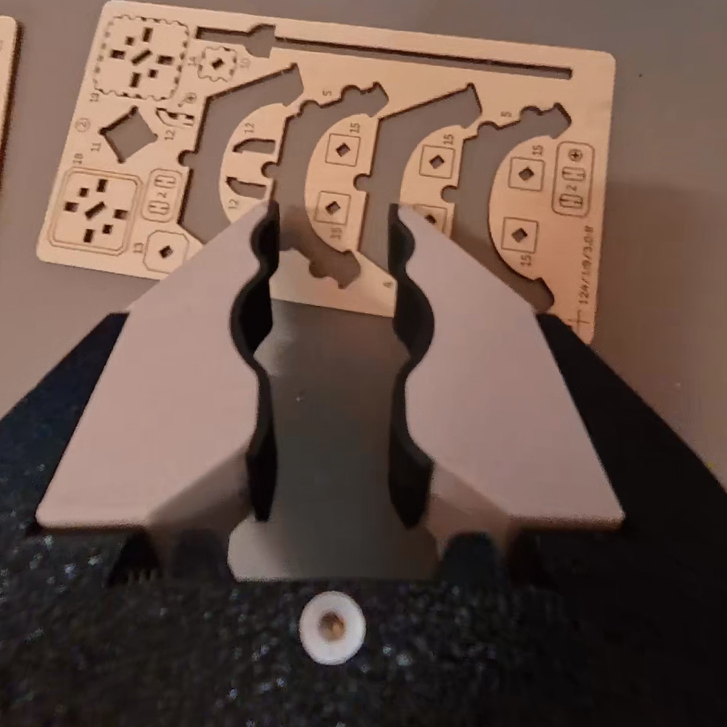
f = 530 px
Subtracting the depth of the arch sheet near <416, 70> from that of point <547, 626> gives -9.6 cm.
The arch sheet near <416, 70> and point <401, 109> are 1.4 cm apart.
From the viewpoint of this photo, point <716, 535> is 6.9 cm away.
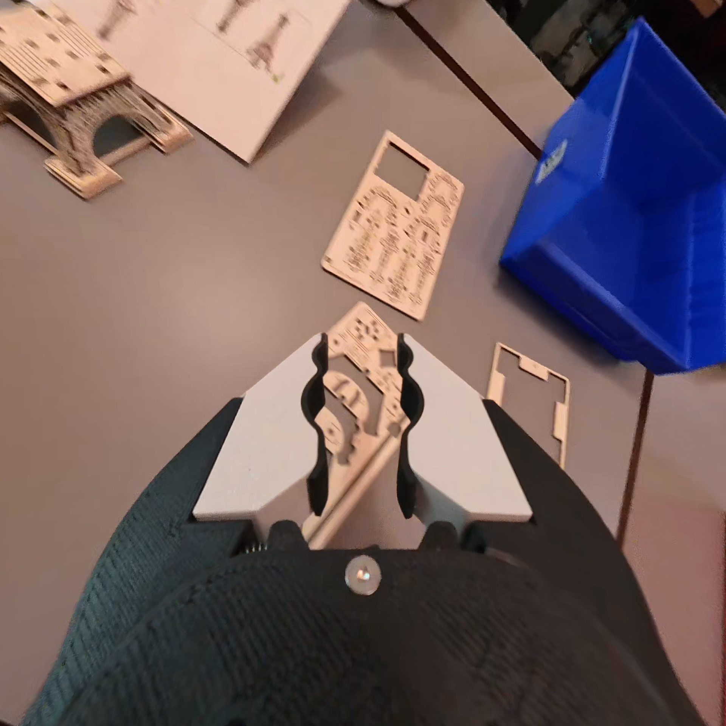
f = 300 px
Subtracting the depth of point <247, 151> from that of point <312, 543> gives -3.8 cm.
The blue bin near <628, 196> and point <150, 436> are 61.3 cm apart.
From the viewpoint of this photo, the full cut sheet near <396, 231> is 25.9 cm away.
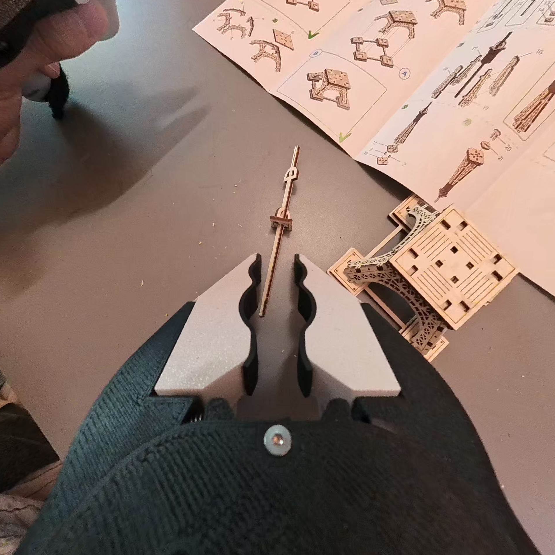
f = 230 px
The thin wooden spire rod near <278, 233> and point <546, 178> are 16.6 cm apart.
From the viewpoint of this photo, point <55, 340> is 15.9 cm away.
